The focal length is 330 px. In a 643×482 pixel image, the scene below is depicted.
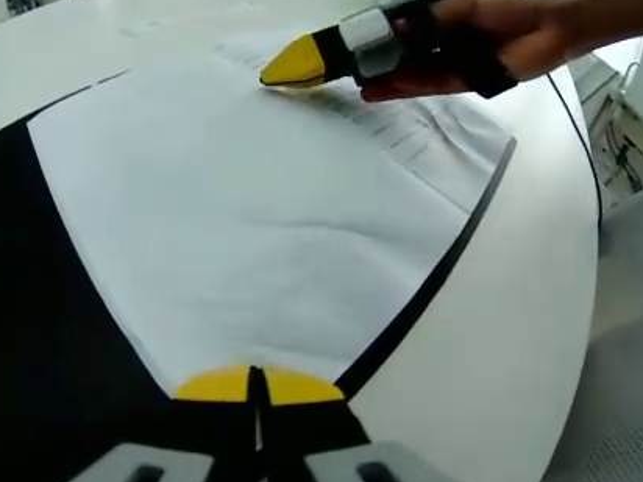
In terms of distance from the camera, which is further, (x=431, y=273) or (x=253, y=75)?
(x=253, y=75)

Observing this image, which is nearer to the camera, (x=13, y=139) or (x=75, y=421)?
(x=75, y=421)

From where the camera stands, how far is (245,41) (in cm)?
30.1

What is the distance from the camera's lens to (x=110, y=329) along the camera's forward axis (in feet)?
0.383

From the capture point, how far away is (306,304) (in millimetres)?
144

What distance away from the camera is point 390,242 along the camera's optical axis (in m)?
0.173

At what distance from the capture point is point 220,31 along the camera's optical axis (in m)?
0.345

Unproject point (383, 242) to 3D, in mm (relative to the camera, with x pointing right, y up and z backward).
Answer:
(33, -1, -172)

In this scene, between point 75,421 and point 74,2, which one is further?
point 74,2

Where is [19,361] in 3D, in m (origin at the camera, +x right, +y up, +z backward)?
(-0.129, -0.059, -0.092)

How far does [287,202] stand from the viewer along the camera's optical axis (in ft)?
0.579

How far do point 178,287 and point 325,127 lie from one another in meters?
0.151

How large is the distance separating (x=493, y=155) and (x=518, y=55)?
0.314ft

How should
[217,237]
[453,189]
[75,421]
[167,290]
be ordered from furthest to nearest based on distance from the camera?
[453,189] > [217,237] > [167,290] > [75,421]

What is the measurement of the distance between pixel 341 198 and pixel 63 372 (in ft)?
0.544

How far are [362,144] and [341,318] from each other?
0.418 feet

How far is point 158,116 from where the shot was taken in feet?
0.672

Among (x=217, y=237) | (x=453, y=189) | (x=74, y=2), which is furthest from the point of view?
(x=74, y=2)

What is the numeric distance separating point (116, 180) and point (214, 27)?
0.315 meters

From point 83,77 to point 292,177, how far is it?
0.835 feet

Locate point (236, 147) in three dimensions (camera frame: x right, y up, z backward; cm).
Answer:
(-5.3, 5.9, -19.6)

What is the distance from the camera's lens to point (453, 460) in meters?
0.116

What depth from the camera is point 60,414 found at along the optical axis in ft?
0.289
